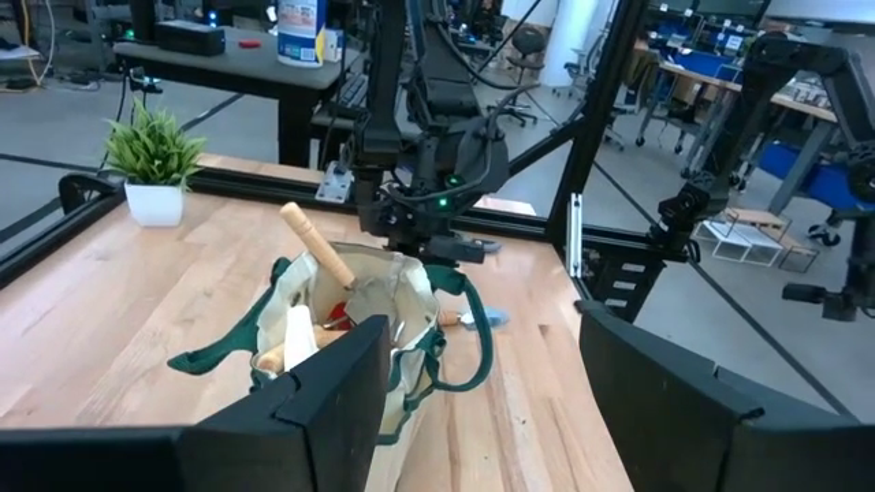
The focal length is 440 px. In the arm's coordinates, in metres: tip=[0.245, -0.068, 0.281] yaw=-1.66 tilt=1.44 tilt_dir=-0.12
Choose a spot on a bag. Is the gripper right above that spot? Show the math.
Bag: at (305, 284)
Going straight down, the gripper lands: below the image
Error right in the image: about -0.097 m
Error up in the image: about 0.238 m
Image right, in the arm's axes = (cos(yaw), sin(yaw)) = (cos(-1.66), sin(-1.66)) = (-0.089, -0.996)
Image up, in the arm's axes = (-sin(yaw), cos(yaw)) = (0.996, -0.089)
Move = error right * image right + error up * image up = -0.097 * (-0.089, -0.996) + 0.238 * (0.996, -0.089) = (0.246, 0.075) m
New position = tip + move = (0.245, -0.068) + (0.246, 0.075) = (0.491, 0.007) m
Length of the move = sqrt(0.246^2 + 0.075^2) = 0.257 m
Lined up (within 0.02 m)? 0.257 >= 0.02, so no
